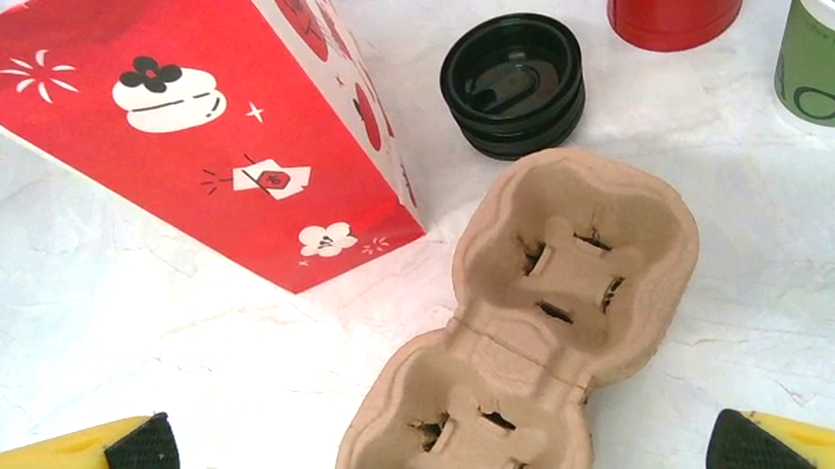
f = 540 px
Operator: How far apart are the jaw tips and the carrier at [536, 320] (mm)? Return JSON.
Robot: {"answer_mm": 166}
